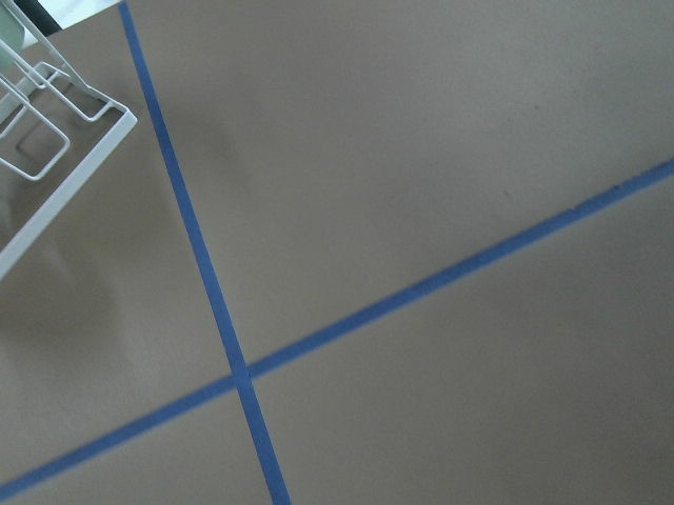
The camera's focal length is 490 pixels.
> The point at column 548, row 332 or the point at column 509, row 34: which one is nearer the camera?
The point at column 548, row 332.
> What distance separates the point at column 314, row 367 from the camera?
Approximately 0.300 meters.
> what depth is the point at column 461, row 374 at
Approximately 0.282 meters.
